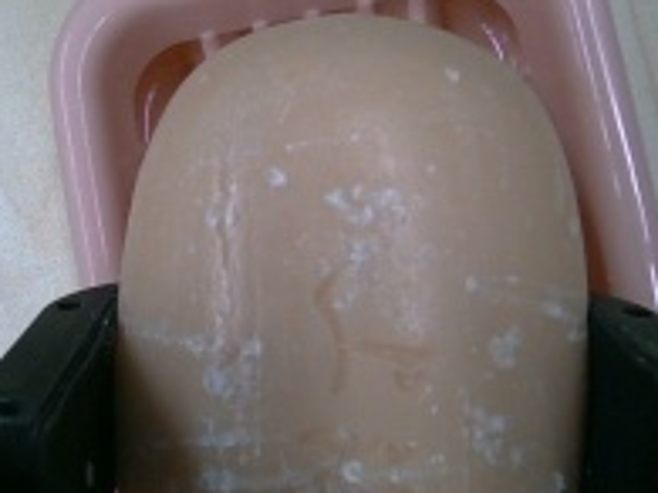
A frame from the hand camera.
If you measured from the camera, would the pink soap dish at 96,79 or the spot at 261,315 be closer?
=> The spot at 261,315
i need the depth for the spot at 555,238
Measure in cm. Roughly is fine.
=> 8 centimeters
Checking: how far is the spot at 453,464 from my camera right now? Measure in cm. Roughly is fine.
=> 7 centimeters
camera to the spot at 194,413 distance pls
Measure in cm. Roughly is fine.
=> 7 centimeters
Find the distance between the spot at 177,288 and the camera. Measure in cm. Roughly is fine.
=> 7 centimeters
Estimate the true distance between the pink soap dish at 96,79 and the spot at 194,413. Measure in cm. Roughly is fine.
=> 6 centimeters
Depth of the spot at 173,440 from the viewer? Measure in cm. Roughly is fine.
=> 7 centimeters
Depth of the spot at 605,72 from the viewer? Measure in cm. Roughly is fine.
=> 11 centimeters
